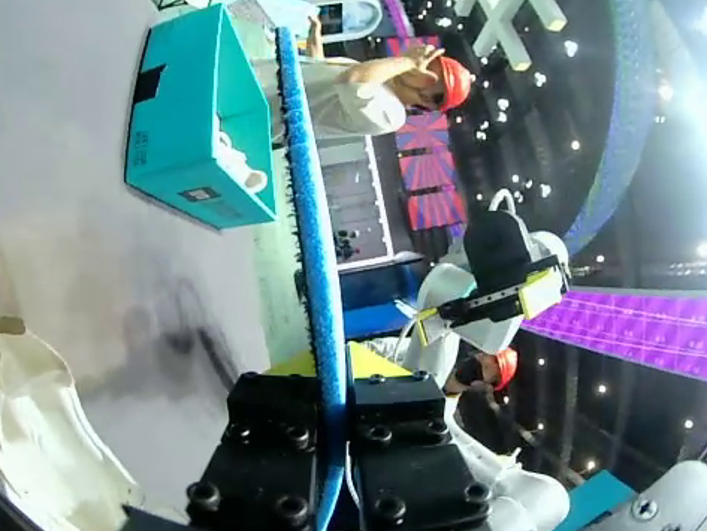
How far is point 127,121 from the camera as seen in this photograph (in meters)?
0.322

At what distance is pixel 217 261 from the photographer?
0.639 metres

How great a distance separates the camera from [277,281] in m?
3.987

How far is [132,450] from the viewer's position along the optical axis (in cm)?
24.6

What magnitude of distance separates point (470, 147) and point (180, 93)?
6.858m

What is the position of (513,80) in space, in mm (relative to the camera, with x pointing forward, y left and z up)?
(4375, -2876, 3198)

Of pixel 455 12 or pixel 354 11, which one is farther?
pixel 455 12

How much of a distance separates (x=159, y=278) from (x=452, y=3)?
25.073ft

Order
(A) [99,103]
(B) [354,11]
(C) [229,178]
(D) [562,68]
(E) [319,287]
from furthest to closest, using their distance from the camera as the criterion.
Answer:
(B) [354,11] > (D) [562,68] > (C) [229,178] > (A) [99,103] > (E) [319,287]

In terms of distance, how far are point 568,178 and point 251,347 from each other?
16.258ft

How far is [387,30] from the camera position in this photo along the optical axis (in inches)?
231.20

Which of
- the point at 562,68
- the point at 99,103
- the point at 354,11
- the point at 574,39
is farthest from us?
the point at 354,11

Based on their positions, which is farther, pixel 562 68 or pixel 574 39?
pixel 562 68

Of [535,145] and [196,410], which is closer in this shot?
[196,410]

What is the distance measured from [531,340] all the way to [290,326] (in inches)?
171.65

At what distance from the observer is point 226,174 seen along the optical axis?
38.2 cm

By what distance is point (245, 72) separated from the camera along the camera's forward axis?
0.539 metres

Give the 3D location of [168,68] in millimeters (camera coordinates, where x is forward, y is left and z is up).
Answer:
(335, 273, 278)

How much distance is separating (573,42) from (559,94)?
0.900 m

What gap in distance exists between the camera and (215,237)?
646 mm

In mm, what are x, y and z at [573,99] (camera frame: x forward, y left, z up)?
(3304, -3238, 2300)

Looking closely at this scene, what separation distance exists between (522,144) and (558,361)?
3.904 metres

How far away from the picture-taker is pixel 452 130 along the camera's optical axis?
21.038ft
